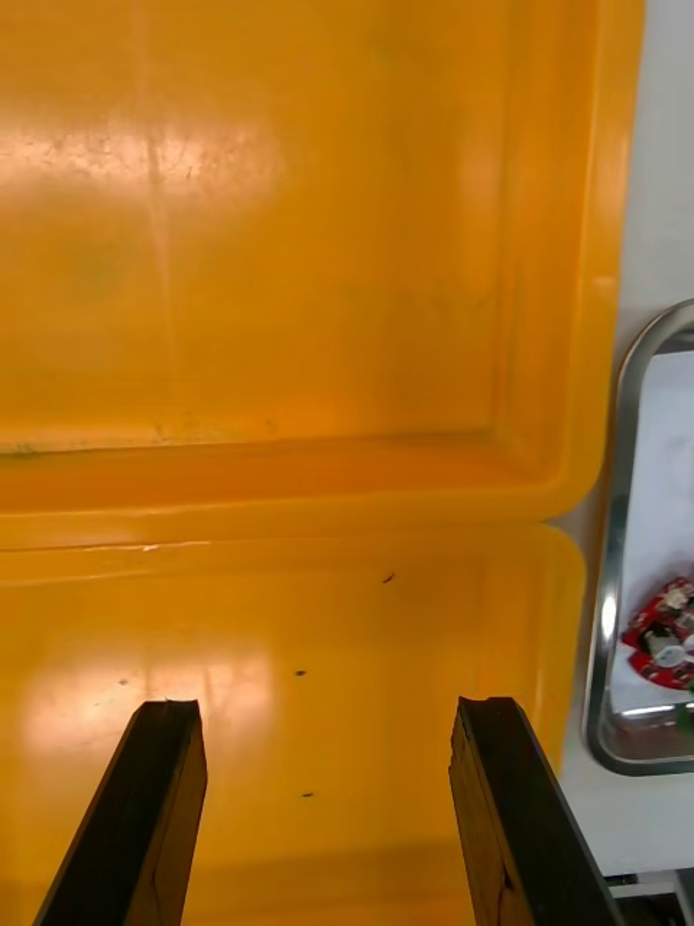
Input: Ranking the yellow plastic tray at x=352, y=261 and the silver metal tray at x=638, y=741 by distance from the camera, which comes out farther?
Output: The silver metal tray
